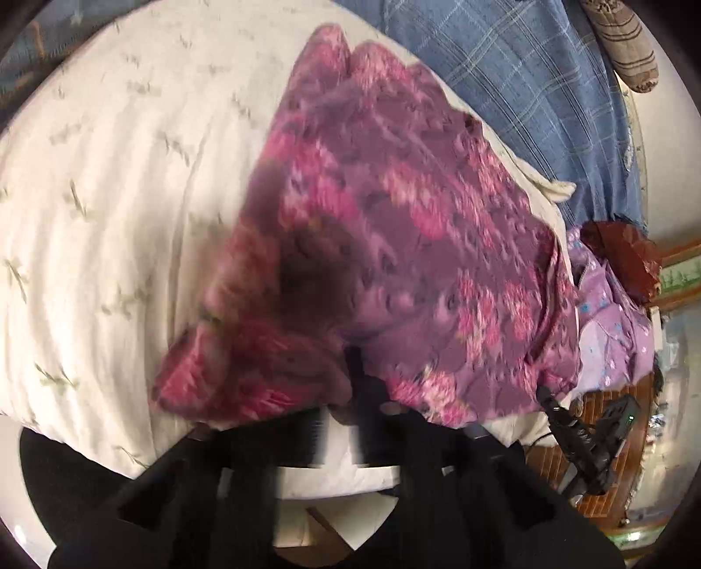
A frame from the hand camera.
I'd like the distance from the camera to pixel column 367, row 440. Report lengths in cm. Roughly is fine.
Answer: 7 centimetres
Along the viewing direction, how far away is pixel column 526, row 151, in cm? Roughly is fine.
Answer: 40 centimetres
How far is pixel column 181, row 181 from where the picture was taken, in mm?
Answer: 111 millimetres
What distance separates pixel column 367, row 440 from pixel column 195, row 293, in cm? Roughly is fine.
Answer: 9 centimetres
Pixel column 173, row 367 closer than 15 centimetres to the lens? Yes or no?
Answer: Yes
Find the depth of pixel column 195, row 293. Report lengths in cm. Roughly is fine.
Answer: 11 centimetres
